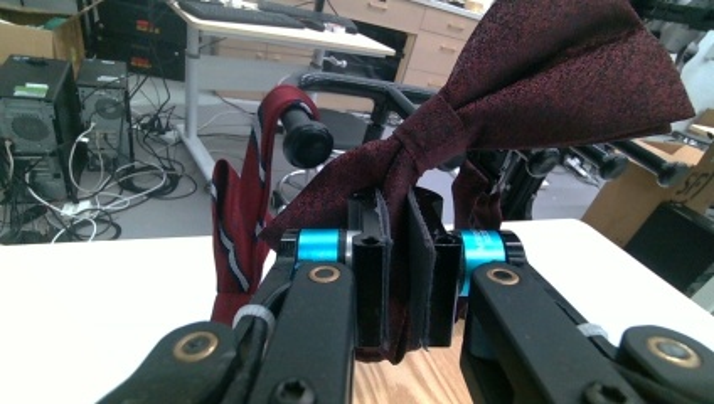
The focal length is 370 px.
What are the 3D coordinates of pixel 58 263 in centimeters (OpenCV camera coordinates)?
(-22.0, 4.5, 26.7)

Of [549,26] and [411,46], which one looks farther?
[411,46]

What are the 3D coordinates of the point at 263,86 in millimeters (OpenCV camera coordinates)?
(-446, -549, 1736)

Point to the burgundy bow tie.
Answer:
(539,76)

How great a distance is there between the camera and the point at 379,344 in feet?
0.27

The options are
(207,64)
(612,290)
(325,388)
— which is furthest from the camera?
(207,64)

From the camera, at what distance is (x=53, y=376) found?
0.20 meters

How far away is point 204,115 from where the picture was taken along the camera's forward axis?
6.728 ft

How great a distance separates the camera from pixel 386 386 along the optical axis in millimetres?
236

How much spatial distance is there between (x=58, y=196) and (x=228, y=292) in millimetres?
1371

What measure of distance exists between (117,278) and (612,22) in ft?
1.03

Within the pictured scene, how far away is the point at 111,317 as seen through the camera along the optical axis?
9.40 inches

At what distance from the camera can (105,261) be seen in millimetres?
278

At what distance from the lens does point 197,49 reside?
4.720ft

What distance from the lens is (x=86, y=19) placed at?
2.06m

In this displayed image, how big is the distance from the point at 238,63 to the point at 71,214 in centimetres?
88.1

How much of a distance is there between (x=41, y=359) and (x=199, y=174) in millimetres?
1422

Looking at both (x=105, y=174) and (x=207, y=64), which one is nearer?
(x=105, y=174)
